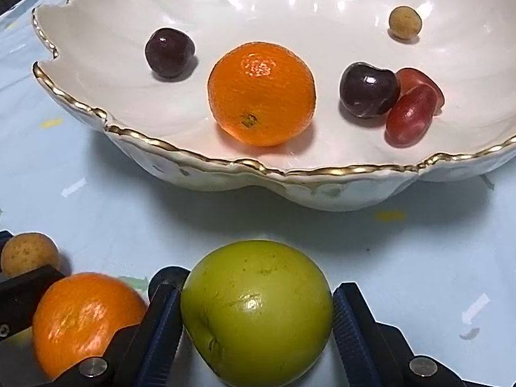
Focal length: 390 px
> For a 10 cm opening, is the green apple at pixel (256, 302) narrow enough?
yes
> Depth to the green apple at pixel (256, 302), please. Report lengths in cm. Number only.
10.2
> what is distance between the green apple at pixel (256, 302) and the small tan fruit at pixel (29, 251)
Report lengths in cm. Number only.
9.5
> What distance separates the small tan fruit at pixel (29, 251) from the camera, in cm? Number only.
13.3
